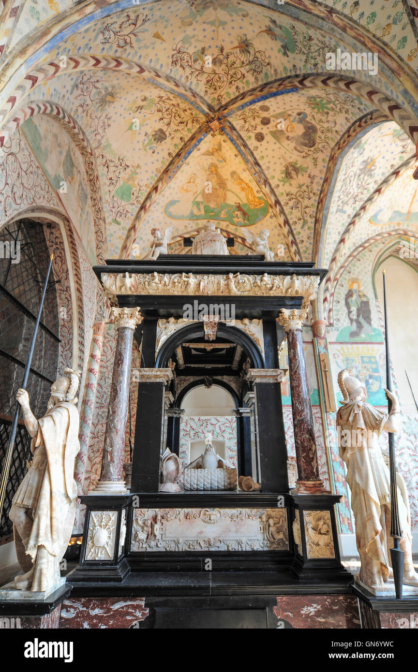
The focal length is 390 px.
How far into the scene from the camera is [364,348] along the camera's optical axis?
1044 cm

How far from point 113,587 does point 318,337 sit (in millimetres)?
7656

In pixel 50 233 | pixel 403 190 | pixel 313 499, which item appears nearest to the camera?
pixel 313 499

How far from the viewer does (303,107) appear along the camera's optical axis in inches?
319

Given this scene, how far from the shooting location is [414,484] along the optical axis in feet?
30.4

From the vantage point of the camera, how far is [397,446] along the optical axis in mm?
9477

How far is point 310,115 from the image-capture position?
27.0 feet

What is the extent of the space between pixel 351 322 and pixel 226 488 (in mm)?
6592

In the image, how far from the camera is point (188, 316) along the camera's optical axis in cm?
590

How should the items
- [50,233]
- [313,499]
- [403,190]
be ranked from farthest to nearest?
[403,190]
[50,233]
[313,499]

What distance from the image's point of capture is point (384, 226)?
11.0 metres

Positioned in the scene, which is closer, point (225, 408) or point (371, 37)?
point (371, 37)

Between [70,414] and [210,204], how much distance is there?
26.6ft

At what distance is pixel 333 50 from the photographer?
6051mm

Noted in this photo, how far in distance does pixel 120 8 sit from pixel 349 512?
10294mm

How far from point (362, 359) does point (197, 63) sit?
7919 mm

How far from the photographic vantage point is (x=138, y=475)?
17.2ft

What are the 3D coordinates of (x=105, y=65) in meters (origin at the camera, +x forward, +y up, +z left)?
(6.76, 4.72, 1.80)

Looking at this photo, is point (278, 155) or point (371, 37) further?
point (278, 155)

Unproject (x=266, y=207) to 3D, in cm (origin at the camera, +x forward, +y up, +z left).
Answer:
(1020, 340, -152)

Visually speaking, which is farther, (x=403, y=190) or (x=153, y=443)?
(x=403, y=190)

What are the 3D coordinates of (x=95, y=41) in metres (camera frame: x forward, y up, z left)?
(6.24, 4.75, 1.83)

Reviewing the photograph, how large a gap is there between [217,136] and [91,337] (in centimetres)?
576
